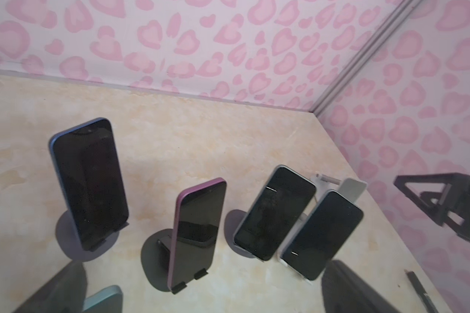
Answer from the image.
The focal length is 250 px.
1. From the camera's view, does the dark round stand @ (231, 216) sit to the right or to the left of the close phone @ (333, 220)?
left
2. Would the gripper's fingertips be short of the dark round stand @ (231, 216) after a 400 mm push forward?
no
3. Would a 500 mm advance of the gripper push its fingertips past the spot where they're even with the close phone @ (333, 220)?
yes
